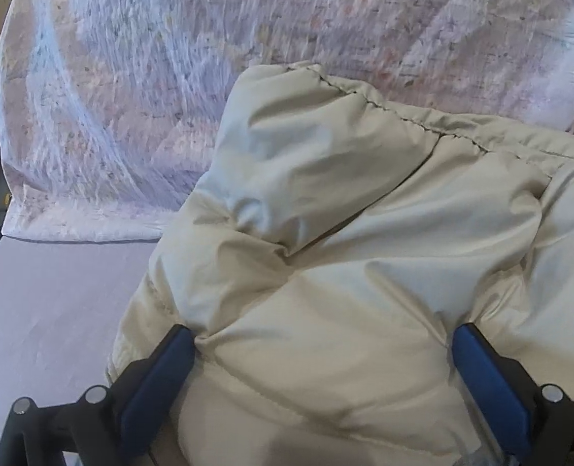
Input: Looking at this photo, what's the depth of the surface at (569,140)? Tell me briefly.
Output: 126 millimetres.
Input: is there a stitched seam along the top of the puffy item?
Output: Yes, a puckered stitched seam runs along its top edge.
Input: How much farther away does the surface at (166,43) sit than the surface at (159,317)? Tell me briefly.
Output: It's 37 millimetres deeper.
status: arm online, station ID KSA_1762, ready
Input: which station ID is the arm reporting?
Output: The arm is reporting station ID KSA_1762.
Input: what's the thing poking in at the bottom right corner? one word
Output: Gripper
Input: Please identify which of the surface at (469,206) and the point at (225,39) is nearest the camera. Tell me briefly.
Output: Closer: the surface at (469,206)
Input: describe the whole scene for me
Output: A puffy, shiny cream-coloured item with stitched seams fills most of the view, with dark gripper fingers at the lower left and lower right. Behind it is a wrinkled, whitish translucent covering, and a plain pale lavender-grey surface shows on the left.
